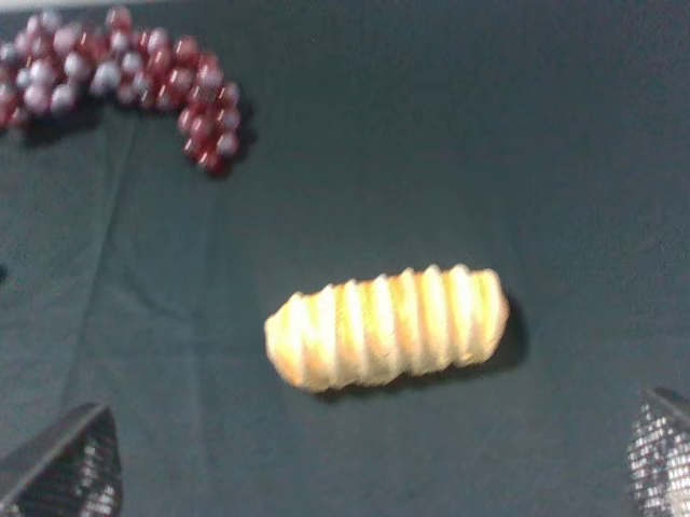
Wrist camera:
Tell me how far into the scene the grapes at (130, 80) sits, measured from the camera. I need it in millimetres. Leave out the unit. 538
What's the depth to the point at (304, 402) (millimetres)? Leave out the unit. 422
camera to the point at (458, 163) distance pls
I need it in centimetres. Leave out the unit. 50.8
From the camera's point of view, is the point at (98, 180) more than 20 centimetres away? Yes
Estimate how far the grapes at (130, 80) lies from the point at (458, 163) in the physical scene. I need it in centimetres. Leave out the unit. 27.3
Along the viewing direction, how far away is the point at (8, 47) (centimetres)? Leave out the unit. 54.1
